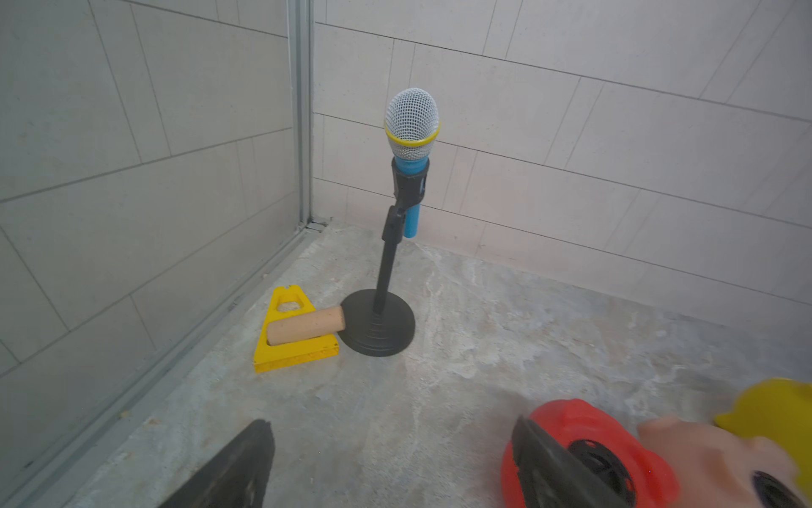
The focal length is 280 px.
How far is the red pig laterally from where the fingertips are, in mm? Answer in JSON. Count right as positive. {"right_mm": 144}
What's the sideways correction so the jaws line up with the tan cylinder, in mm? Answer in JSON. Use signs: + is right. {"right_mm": -103}
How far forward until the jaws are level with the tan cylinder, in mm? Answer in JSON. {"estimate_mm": 201}
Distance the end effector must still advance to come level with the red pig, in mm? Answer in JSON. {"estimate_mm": 87}
